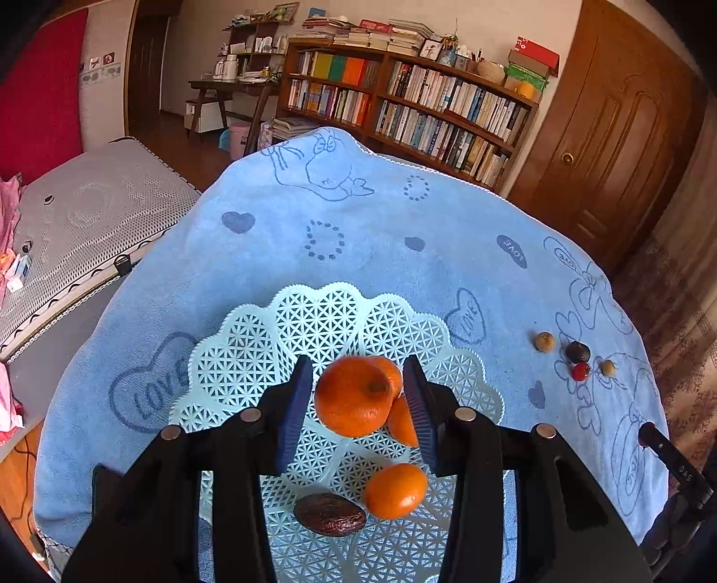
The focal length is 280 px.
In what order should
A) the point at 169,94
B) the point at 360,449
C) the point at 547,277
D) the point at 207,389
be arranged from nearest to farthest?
the point at 207,389, the point at 360,449, the point at 547,277, the point at 169,94

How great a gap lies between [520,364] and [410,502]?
0.713 ft

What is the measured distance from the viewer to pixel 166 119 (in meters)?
2.88

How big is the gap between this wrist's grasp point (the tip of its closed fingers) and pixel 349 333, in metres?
0.09

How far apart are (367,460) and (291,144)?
0.37 m

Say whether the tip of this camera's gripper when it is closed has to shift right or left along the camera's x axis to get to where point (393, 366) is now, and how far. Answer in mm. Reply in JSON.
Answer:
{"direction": "right", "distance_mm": 28}

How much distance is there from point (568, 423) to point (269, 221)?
41.6 cm

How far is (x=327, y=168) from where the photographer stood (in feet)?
1.25

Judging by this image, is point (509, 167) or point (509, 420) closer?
point (509, 420)

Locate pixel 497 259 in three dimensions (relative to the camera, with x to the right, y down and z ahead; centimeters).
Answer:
(22.6, -5.4, 39.8)

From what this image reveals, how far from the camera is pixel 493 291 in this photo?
0.34m

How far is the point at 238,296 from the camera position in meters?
0.21

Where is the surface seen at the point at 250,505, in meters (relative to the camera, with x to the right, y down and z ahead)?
(-0.023, 0.045, 0.043)

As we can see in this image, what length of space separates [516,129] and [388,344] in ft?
4.43

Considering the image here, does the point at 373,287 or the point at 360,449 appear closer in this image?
the point at 360,449

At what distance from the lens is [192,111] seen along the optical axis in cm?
216.4

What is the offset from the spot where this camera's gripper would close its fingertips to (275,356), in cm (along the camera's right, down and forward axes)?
(-5.9, 1.2, 6.6)

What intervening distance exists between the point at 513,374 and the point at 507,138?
1.28m

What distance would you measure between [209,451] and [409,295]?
0.856 ft

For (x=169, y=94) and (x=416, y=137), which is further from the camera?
(x=169, y=94)

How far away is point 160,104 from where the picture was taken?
3.27 m

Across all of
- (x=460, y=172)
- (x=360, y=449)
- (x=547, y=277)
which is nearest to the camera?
(x=360, y=449)

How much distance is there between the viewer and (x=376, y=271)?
1.015 ft

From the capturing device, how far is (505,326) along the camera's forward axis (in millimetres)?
305

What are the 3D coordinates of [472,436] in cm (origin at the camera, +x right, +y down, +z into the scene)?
(3.3, 4.0, 6.5)

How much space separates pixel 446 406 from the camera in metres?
0.08

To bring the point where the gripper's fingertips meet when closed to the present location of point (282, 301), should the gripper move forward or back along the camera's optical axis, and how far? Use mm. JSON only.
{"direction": "forward", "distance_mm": 66}
